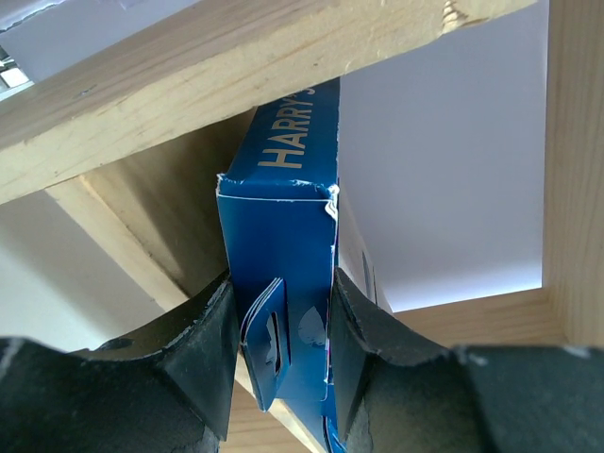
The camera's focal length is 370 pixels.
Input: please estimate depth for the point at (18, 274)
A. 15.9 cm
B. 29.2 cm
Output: B
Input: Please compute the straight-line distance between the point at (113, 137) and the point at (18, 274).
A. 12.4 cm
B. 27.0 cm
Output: B
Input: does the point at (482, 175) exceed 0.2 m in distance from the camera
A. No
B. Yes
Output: B
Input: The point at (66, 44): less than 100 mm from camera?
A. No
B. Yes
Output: A
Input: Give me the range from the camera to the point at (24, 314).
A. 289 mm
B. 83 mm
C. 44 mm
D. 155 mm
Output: A
